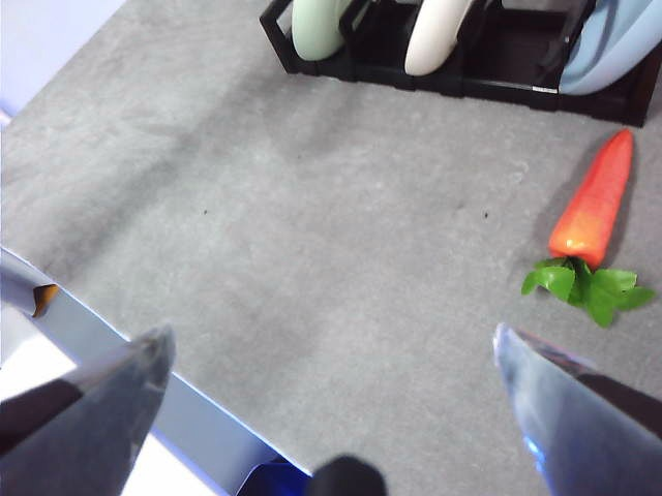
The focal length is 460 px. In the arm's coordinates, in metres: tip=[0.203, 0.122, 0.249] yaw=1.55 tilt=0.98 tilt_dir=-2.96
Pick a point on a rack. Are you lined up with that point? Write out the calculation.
Rack: pixel (465, 72)
Where the gripper would land if lowered straight down: (431, 468)
Offset right in the picture ≈ 0.075 m
Offset up in the picture ≈ 0.363 m
Picture right, in the arm's axes = (cos(yaw), sin(yaw)) = (cos(1.55), sin(1.55)) = (0.021, 1.000)
Picture up, in the arm's axes = (-sin(yaw), cos(yaw)) = (-1.000, 0.021)
Move = offset right × picture right + offset up × picture up = 0.075 × (0.021, 1.000) + 0.363 × (-1.000, 0.021) = (-0.361, 0.083) m
Target = tip + move = (0.203, 0.122) + (-0.361, 0.083) = (-0.158, 0.205) m
Distance to move = √((-0.361)² + 0.083²) = 0.370 m
Lined up (within 0.02 m)? 0.370 ≥ 0.02, so no
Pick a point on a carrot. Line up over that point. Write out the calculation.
Carrot: pixel (595, 207)
Where the gripper would land if lowered straight down: (431, 468)
Offset right in the picture ≈ 0.144 m
Offset up in the picture ≈ 0.170 m
Picture right, in the arm's axes = (cos(yaw), sin(yaw)) = (cos(1.55), sin(1.55)) = (0.021, 1.000)
Picture up, in the arm's axes = (-sin(yaw), cos(yaw)) = (-1.000, 0.021)
Move = offset right × picture right + offset up × picture up = 0.144 × (0.021, 1.000) + 0.170 × (-1.000, 0.021) = (-0.167, 0.148) m
Target = tip + move = (0.203, 0.122) + (-0.167, 0.148) = (0.036, 0.270) m
Distance to move = √((-0.167)² + 0.148²) = 0.223 m
Lined up already (within 0.02 m)? 0.223 ≥ 0.02, so no
